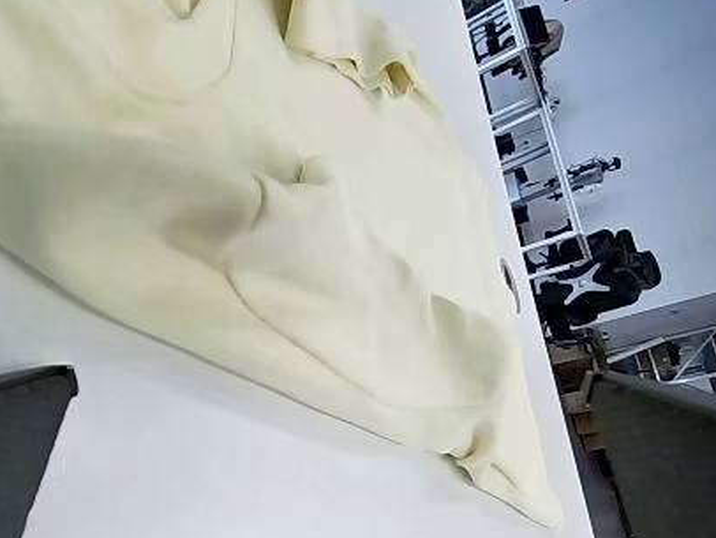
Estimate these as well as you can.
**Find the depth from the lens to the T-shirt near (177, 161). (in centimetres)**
about 10.5 centimetres

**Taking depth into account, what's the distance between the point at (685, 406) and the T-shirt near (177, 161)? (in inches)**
about 3.7 inches

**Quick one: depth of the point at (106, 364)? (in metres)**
about 0.108 metres

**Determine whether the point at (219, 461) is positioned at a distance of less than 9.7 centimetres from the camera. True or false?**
false

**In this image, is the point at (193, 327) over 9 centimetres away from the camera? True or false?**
true

